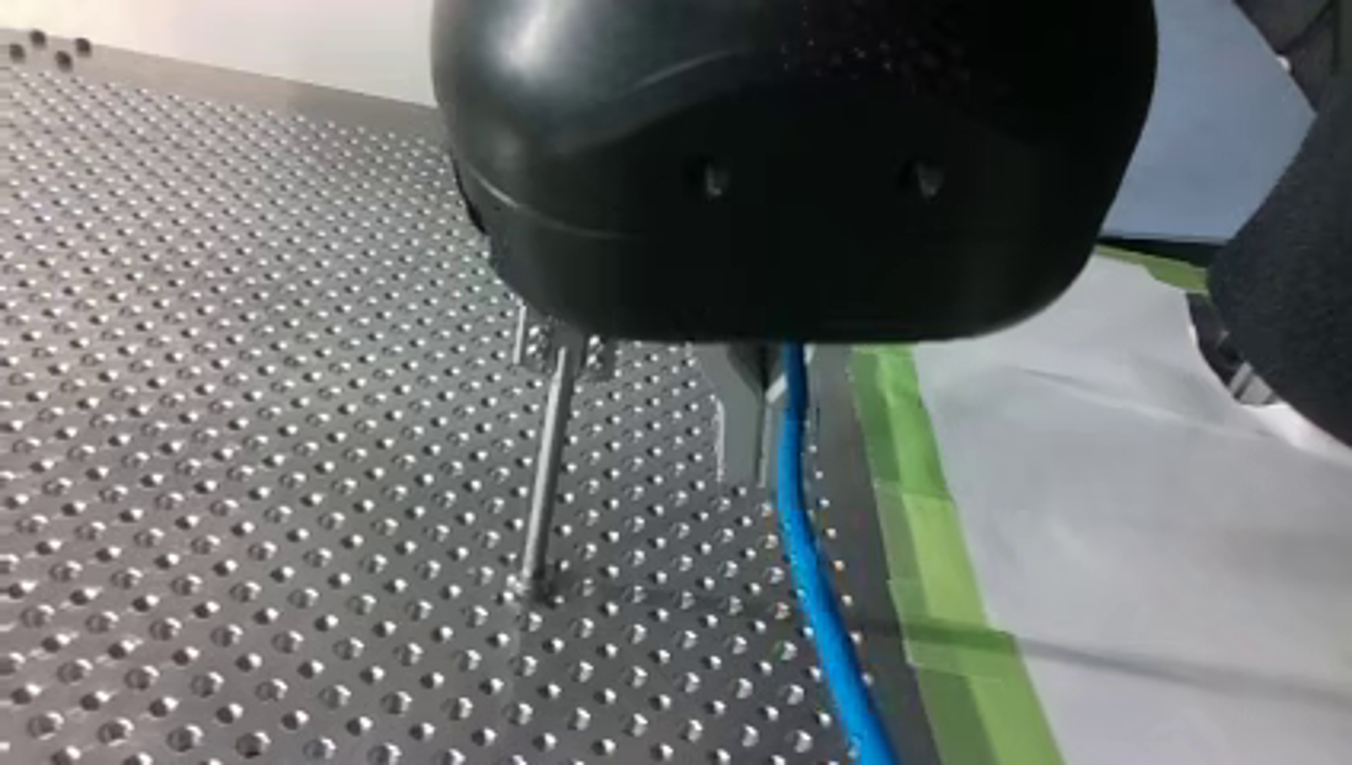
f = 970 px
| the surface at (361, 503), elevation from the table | 0 mm |
